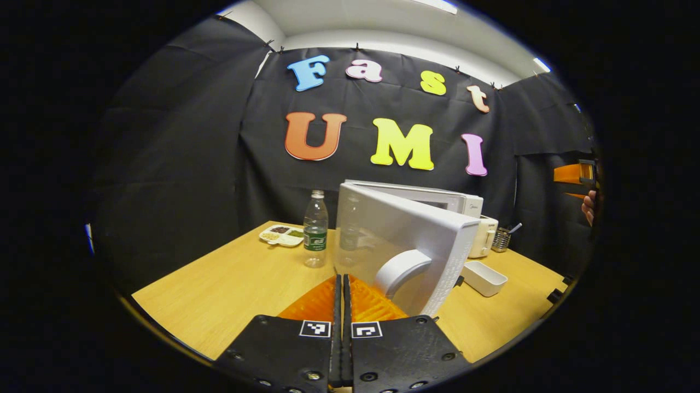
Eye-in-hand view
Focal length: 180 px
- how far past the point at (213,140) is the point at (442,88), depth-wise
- Just about 217 mm.
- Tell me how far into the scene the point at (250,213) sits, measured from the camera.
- Approximately 763 mm.
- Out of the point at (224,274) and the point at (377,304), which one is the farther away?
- The point at (224,274) is further away.
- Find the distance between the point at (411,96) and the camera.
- About 785 mm.
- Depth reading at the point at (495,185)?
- Close to 774 mm.
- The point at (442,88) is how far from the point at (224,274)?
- I get 1402 mm.
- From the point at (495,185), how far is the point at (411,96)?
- Close to 773 mm.
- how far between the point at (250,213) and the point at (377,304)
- About 835 mm, straight-line.
